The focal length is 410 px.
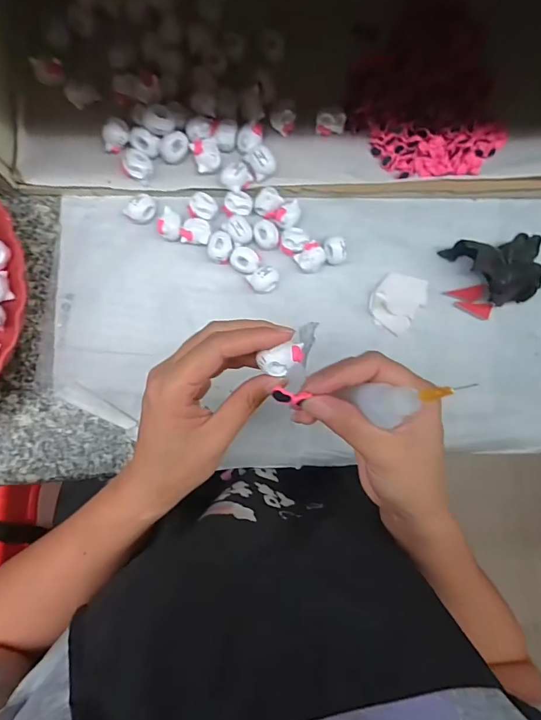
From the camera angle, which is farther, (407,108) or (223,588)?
(407,108)

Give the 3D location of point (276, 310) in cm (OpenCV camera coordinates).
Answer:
(0.5, -4.4, 37.1)

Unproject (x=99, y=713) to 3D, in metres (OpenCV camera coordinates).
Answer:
(-0.069, 0.142, 0.164)

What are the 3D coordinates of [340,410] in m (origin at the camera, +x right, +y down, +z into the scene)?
(0.037, 0.027, 0.220)

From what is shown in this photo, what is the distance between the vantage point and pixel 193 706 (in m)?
0.166

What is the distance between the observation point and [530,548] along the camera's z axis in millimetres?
1285

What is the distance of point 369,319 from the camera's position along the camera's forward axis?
376 millimetres

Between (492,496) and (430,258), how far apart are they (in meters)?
1.310

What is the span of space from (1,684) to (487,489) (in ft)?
4.981

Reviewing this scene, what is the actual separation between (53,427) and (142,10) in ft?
1.182

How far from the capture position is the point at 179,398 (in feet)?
0.689

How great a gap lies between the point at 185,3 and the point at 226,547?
1.458ft

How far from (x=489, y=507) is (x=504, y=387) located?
1235 mm

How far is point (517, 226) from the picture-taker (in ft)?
1.294

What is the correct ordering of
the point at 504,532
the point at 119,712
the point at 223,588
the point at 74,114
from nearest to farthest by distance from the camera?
1. the point at 119,712
2. the point at 223,588
3. the point at 74,114
4. the point at 504,532

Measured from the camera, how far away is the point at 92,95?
35.2 cm

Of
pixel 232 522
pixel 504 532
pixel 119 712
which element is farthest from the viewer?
pixel 504 532

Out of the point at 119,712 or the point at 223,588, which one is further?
the point at 223,588

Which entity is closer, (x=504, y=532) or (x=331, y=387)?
(x=331, y=387)

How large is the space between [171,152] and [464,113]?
25.9 centimetres

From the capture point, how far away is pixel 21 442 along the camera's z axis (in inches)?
13.76

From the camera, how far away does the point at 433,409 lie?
227 millimetres

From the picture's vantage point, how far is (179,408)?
212mm
